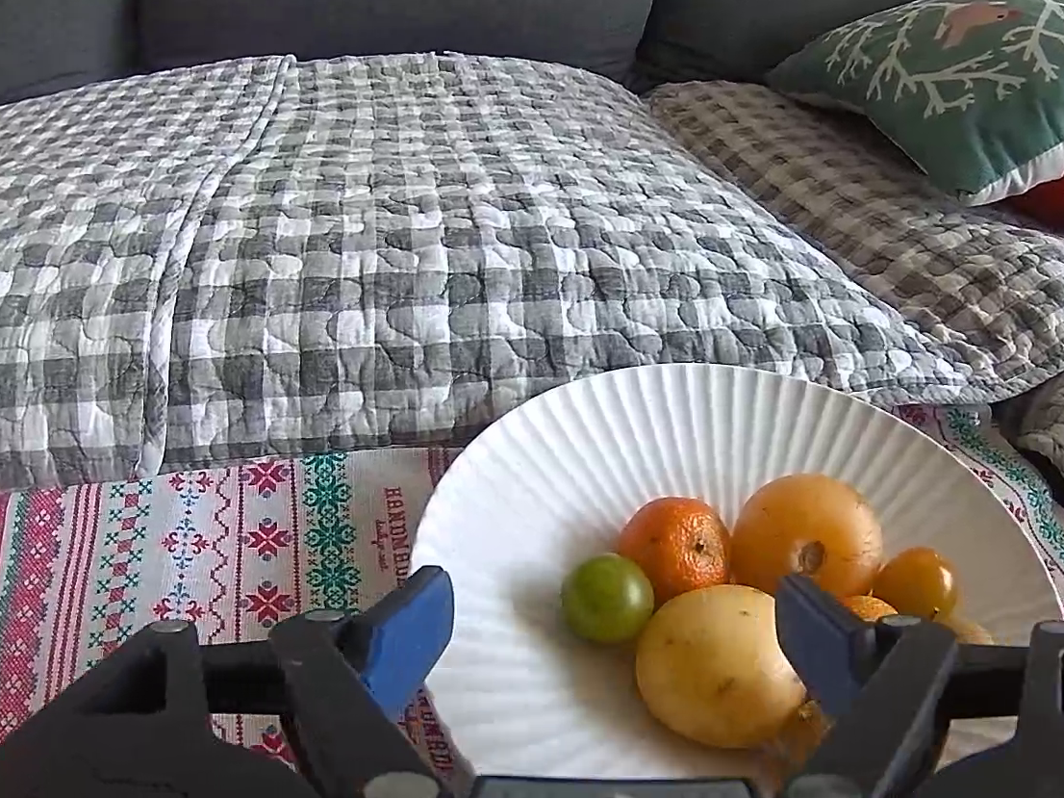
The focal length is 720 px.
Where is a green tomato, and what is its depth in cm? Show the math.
Location: (606, 595)
Edges: (561, 598), (653, 598)
Size in pixels = 653 - 561 = 92 px
Real size ≈ 2.7 cm
Distance from the camera = focal length · real size / size in pixels = 720 · 2.7 / 92 = 21.1 cm
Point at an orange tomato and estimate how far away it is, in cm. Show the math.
Location: (798, 526)
Edges: (733, 530), (881, 540)
Size in pixels = √((881 - 733)² + (540 - 530)²) = 148 px
Real size ≈ 4.9 cm
Distance from the camera = focal length · real size / size in pixels = 720 · 4.9 / 148 = 23.8 cm
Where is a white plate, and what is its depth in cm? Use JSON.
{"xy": [542, 491], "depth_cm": 23.9}
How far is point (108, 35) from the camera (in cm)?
52.9
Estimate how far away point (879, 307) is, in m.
0.353
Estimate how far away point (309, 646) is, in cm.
8.9
